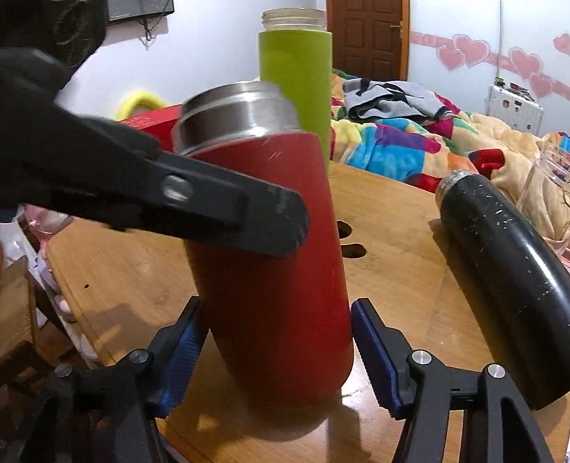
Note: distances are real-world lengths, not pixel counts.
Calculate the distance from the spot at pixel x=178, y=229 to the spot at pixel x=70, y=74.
12.2 cm

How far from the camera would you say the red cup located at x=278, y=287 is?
8.6 cm

